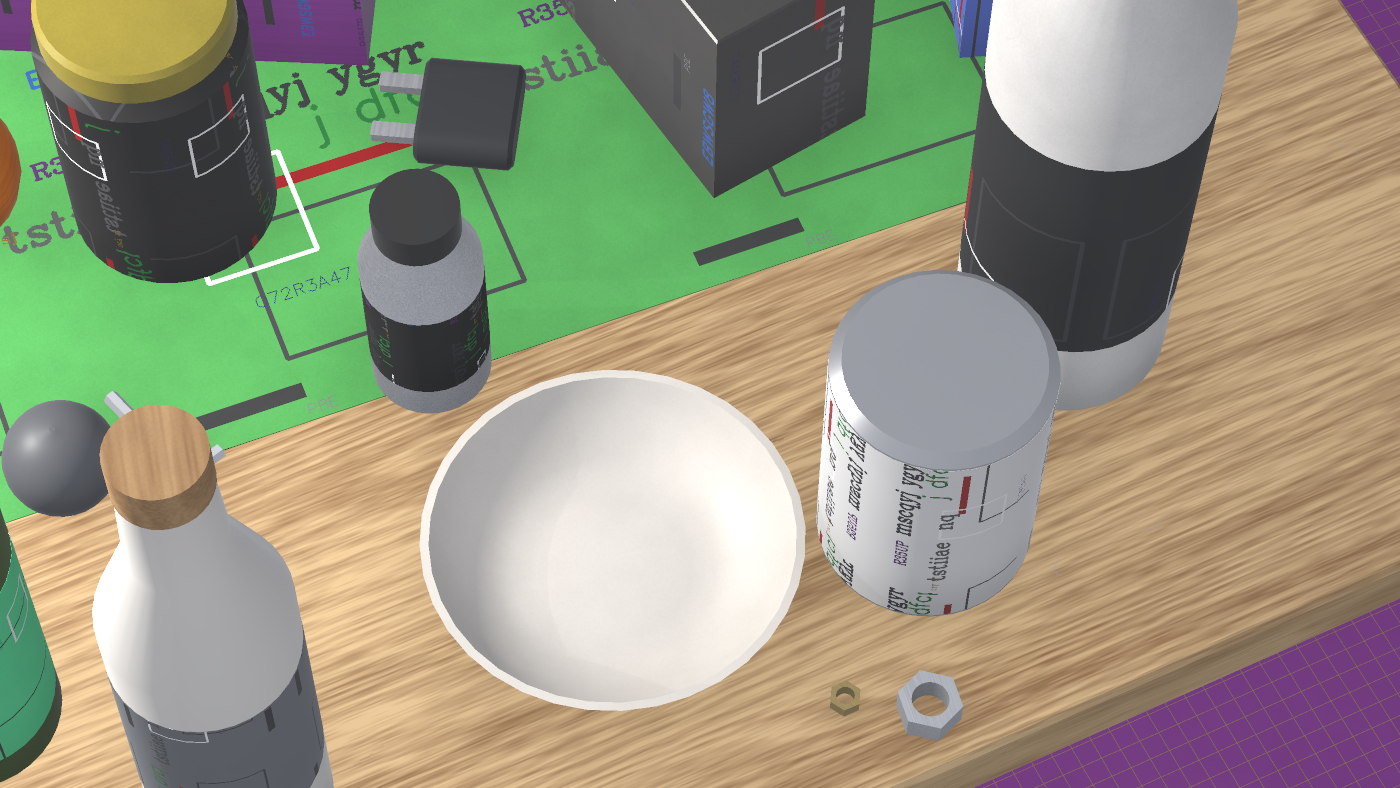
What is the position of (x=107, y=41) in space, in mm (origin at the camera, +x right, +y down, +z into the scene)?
(-195, -116, 1161)

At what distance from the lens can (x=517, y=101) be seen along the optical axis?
4.215 feet

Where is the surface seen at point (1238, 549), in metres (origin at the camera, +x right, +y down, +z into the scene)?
(0.185, 0.053, 1.212)

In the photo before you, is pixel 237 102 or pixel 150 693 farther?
pixel 237 102

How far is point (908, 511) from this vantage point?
3.714 ft

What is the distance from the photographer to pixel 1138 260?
116.0 centimetres

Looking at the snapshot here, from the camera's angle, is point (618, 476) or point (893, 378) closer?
point (893, 378)

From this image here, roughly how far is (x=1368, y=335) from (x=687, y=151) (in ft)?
0.829

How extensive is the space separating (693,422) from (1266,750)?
1041 millimetres

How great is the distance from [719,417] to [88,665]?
0.229 m

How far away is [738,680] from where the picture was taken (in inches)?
46.66

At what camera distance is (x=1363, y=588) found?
3.965 feet

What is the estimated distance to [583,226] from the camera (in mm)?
1276

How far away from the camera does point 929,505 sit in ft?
3.694

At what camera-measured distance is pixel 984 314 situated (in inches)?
44.46

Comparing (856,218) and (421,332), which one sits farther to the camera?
(856,218)

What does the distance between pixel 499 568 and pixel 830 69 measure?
0.713ft
